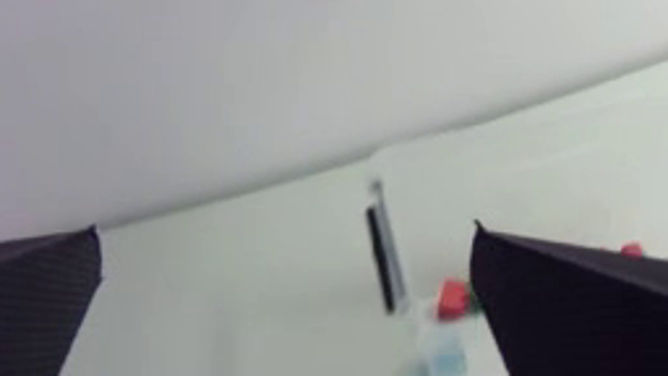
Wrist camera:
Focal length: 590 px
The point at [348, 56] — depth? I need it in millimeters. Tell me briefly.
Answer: The distance from the camera to the point at [348, 56] is 670 mm.
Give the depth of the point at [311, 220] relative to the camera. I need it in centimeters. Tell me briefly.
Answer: The distance between the lens and the point at [311, 220] is 68.5 cm.
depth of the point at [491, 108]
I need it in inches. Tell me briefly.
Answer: Along the camera's viewing axis, the point at [491, 108] is 30.7 in out.
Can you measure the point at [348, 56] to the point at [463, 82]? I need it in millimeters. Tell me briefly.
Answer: The estimated distance from the point at [463, 82] to the point at [348, 56] is 168 mm.
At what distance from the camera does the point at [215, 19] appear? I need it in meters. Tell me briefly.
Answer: In camera coordinates, the point at [215, 19] has a depth of 0.595 m.
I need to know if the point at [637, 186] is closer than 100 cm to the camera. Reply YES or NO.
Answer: YES
